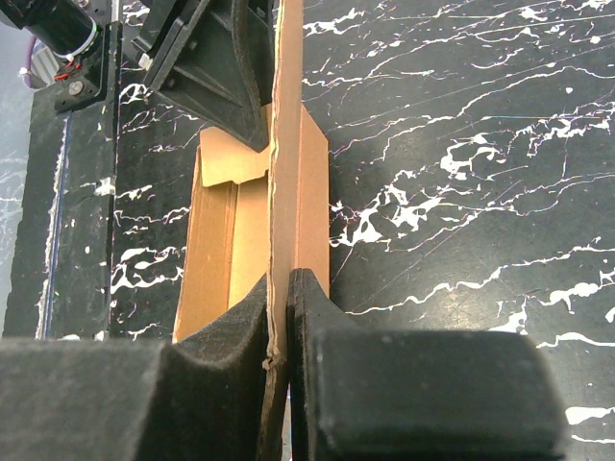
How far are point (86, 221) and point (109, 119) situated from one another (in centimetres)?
12.4

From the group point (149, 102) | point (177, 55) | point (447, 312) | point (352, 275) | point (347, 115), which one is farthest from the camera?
point (149, 102)

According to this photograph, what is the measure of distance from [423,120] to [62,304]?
371 millimetres

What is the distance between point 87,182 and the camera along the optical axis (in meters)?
0.404

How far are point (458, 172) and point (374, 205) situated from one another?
0.068 m

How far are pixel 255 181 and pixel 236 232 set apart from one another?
1.77 inches

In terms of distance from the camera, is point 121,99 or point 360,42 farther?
point 121,99

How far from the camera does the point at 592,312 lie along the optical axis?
0.233m

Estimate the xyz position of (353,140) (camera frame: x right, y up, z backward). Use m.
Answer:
(0.038, 0.080, -0.322)

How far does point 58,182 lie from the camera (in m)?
0.415

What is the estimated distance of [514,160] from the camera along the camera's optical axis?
277 millimetres

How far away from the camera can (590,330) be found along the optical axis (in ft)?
0.754

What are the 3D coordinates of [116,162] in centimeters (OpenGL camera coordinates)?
(-20.5, 7.6, -40.2)

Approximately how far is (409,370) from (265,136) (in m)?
0.246

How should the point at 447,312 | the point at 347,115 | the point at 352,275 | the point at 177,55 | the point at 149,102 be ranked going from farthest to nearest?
the point at 149,102 > the point at 347,115 > the point at 352,275 > the point at 447,312 > the point at 177,55

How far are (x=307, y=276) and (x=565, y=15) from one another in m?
0.326

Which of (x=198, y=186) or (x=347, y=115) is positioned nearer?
(x=198, y=186)

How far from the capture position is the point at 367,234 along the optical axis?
292 mm

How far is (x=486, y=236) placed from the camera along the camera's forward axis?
26.5 cm

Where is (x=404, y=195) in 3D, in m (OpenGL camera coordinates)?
(0.074, 0.030, -0.293)

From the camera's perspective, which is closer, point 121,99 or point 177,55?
point 177,55

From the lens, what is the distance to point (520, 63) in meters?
0.300

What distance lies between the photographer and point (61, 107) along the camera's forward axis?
1.479 ft
